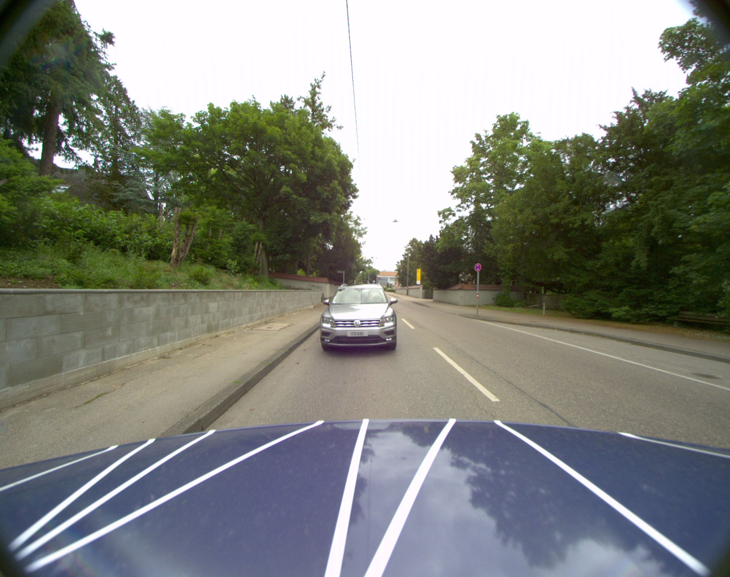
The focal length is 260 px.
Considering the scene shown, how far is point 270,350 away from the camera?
6237mm

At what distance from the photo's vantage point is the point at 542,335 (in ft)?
31.4

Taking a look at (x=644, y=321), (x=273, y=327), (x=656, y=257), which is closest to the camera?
(x=273, y=327)

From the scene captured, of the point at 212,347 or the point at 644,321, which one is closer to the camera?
the point at 212,347

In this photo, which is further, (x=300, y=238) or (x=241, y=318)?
(x=300, y=238)

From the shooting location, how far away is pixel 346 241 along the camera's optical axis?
27.4 metres

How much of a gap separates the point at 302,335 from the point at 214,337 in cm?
248

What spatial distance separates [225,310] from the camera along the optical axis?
279 inches

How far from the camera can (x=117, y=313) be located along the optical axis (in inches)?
157

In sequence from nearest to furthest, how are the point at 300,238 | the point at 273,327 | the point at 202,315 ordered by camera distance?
the point at 202,315
the point at 273,327
the point at 300,238

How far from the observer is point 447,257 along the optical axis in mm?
25242

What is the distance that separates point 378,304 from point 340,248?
828 inches

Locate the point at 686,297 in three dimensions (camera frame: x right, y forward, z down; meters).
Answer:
(13.17, 10.55, 0.26)

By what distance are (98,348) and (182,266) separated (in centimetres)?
655

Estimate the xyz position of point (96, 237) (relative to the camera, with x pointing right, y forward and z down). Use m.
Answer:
(-7.56, 7.18, -1.49)

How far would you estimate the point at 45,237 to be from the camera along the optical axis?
5.92 m

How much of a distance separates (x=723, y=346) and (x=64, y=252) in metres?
17.2

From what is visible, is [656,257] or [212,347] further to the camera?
[656,257]

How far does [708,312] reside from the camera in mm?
9895

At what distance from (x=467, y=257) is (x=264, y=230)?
809 inches

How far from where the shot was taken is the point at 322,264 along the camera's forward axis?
87.4 feet

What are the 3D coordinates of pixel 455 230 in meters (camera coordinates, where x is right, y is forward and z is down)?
(7.66, 22.03, -5.18)

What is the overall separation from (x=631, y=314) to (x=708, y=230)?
17.6 feet
